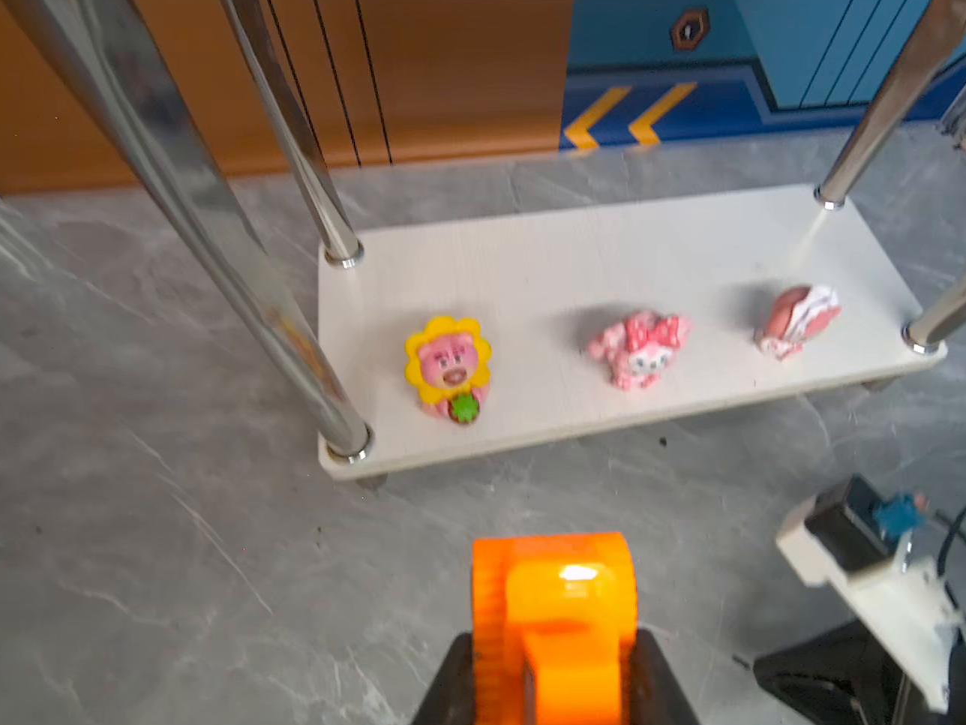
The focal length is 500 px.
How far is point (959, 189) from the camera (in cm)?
62.9
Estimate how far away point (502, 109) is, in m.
0.570
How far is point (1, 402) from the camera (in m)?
0.400
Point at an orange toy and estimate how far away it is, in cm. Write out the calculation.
Pixel: (553, 590)
Opposite edges: (475, 682), (627, 682)
Size in the image = 627 - 475 = 152 px
Actual size ~ 2.5 cm
Depth = focal length * actual size / size in the image = 500 * 2.5 / 152 = 8.2 cm
